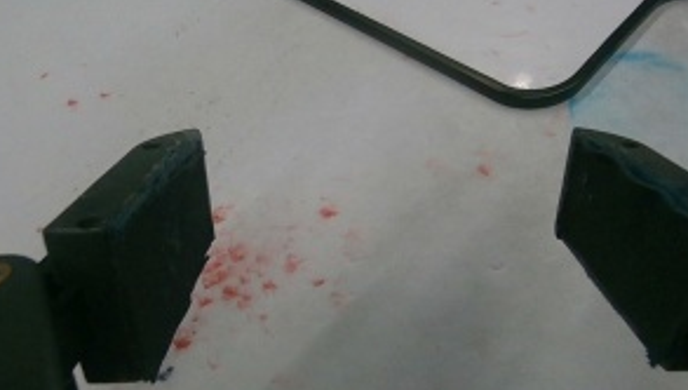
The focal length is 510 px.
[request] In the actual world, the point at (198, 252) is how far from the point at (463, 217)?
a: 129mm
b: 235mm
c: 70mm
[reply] c: 70mm
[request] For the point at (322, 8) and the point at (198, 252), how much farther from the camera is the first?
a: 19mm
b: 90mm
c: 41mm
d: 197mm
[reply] b: 90mm
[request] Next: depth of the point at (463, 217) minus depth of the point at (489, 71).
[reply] -23mm.
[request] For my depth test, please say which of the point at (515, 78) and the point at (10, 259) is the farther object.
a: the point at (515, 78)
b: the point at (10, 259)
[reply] a: the point at (515, 78)
